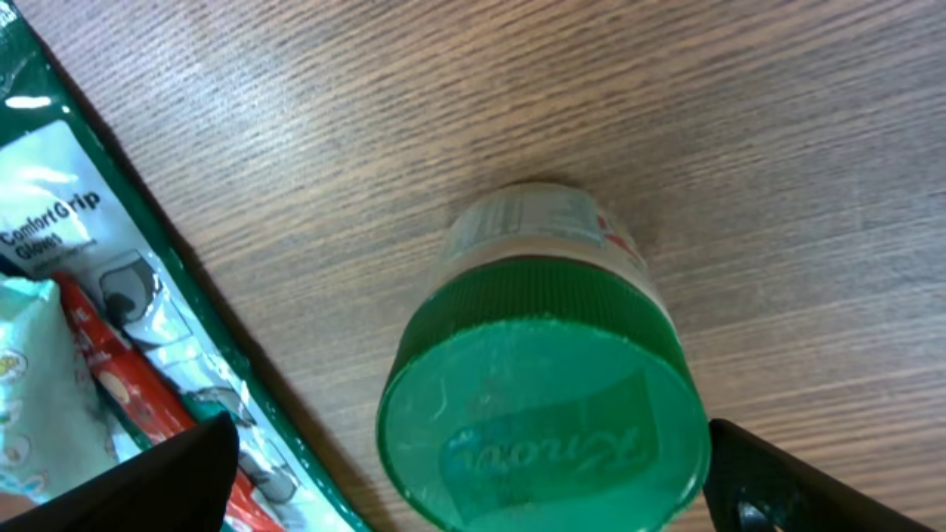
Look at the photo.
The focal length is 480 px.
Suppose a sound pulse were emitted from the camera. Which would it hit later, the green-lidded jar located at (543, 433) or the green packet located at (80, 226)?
The green packet.
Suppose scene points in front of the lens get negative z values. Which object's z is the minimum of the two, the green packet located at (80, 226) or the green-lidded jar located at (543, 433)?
The green packet.
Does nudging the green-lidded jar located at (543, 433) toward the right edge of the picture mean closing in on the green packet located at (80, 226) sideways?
No.
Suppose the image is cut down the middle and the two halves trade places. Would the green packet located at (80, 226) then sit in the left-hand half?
No.
